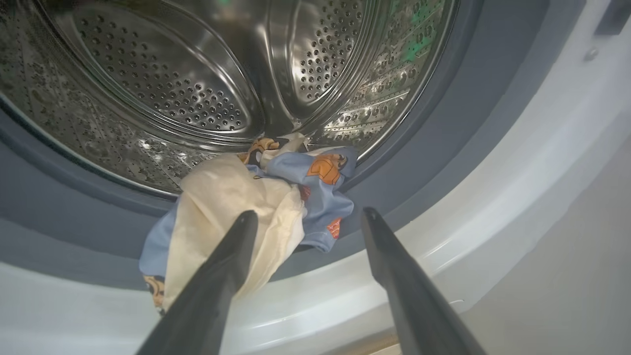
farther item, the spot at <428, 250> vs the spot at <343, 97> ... the spot at <343, 97>
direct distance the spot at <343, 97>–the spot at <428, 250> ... 36.4 cm
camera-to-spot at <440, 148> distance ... 17.1 cm
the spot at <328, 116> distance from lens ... 50.8 cm
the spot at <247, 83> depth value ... 43.4 cm
